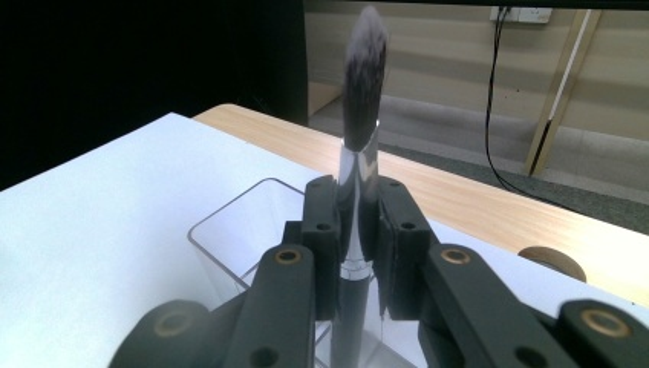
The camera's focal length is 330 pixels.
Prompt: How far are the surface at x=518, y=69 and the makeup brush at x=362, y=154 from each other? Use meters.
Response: 1.329 meters

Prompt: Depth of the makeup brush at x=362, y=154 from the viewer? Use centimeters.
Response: 8.0 centimeters

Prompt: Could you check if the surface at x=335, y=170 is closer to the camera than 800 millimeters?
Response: yes

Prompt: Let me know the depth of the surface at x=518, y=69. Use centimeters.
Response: 115.9 centimeters

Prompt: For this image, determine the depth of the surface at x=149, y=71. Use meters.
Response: 0.853 meters

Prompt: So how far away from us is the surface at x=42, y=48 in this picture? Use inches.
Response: 26.7 inches

